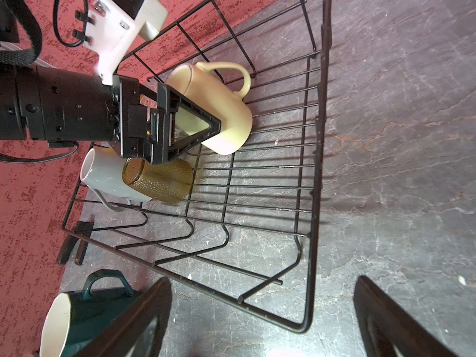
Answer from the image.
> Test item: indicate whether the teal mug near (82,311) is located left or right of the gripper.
Easy: left.
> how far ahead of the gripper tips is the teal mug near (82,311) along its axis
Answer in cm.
Something like 10.3 cm.
